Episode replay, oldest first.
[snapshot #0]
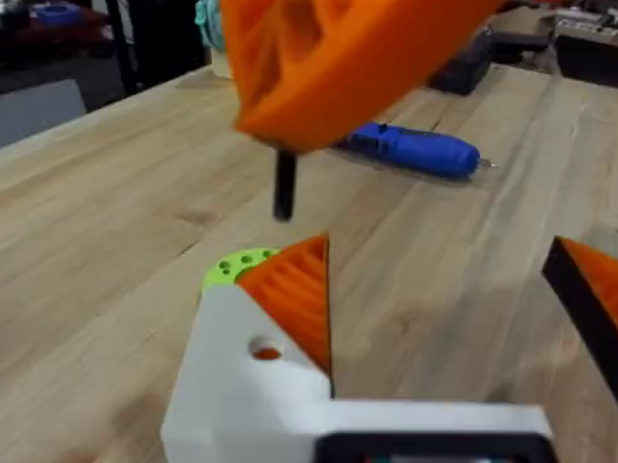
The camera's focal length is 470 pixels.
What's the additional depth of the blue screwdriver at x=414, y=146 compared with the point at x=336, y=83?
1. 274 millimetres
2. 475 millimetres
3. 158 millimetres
2
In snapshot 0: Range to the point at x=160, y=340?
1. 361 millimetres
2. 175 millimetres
1
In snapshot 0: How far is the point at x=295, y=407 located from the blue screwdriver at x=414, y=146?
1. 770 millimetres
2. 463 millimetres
2
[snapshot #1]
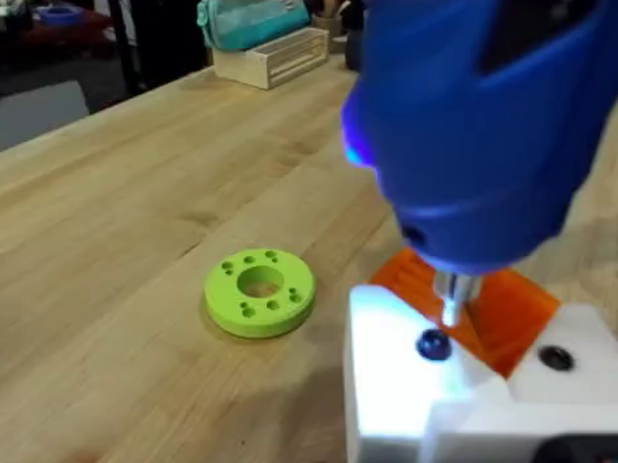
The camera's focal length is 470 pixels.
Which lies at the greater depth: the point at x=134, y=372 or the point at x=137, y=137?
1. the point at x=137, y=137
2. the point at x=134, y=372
1
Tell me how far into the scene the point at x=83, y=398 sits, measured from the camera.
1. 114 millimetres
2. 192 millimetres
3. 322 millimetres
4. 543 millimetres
3
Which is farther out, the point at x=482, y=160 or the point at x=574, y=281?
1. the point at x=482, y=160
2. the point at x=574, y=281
2
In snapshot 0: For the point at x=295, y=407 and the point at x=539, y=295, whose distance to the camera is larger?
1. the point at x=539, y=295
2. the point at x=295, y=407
1
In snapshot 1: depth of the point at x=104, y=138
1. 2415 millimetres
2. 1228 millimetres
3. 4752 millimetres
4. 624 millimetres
4
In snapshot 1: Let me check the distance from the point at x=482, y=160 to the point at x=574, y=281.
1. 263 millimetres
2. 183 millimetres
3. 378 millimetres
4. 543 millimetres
3
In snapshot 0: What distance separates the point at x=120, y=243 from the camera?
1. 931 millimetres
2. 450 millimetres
2
